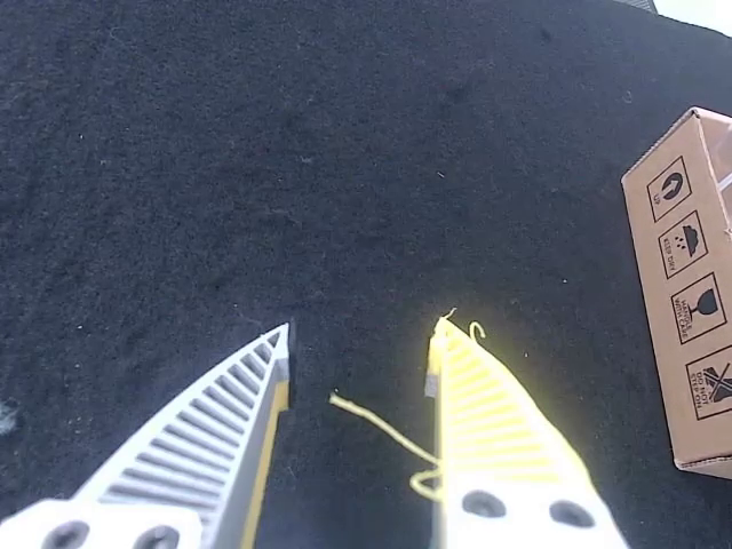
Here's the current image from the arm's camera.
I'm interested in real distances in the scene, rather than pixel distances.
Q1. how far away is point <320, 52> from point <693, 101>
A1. 24 cm

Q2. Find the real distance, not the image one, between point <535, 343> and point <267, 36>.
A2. 21 cm

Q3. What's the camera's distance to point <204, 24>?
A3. 28 cm

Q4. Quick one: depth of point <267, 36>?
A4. 28 cm

